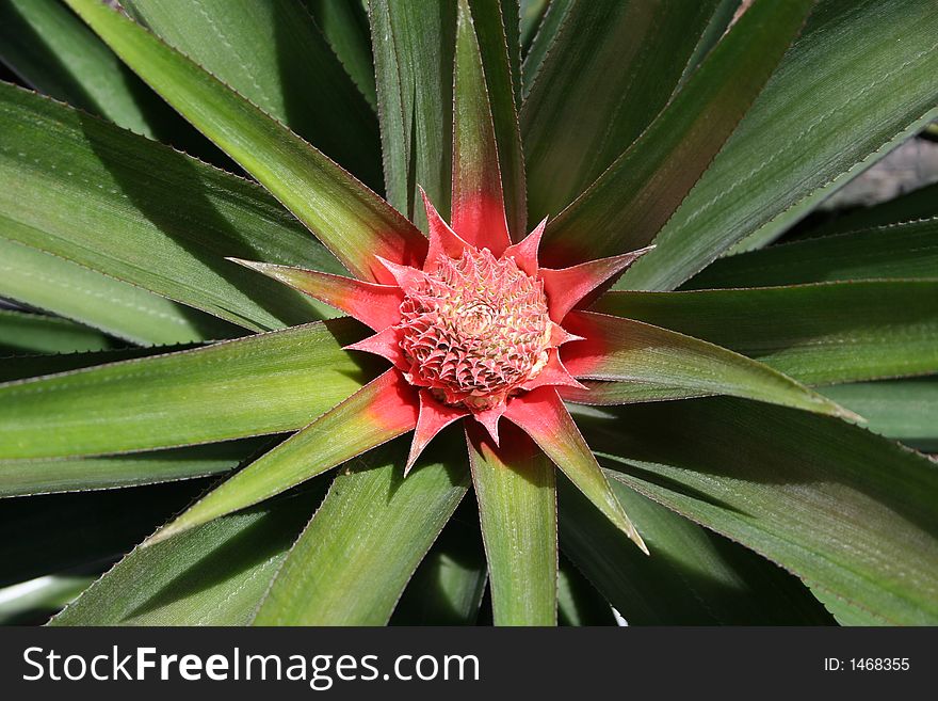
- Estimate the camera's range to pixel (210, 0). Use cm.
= 51.8
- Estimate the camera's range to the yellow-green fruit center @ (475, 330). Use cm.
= 43.6
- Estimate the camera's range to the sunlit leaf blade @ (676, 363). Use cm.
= 41.4
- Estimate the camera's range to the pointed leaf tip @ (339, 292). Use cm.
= 44.6
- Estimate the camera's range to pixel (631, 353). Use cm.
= 43.8
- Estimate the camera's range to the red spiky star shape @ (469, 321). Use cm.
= 43.6
